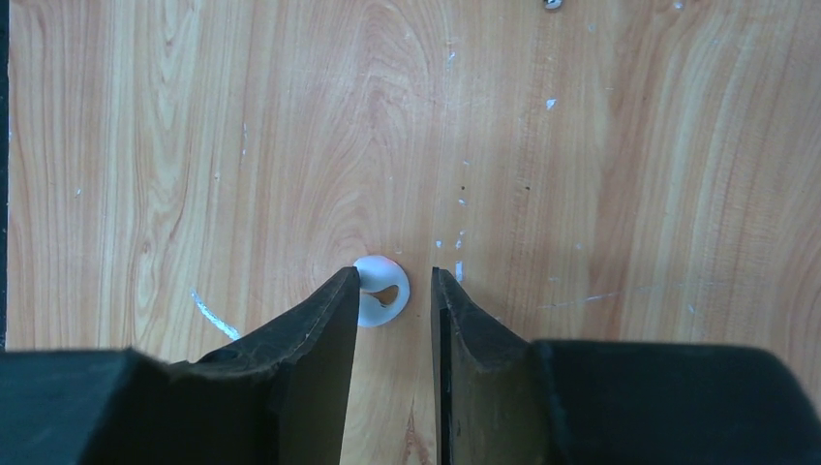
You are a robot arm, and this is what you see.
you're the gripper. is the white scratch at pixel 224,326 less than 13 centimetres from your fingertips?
Yes
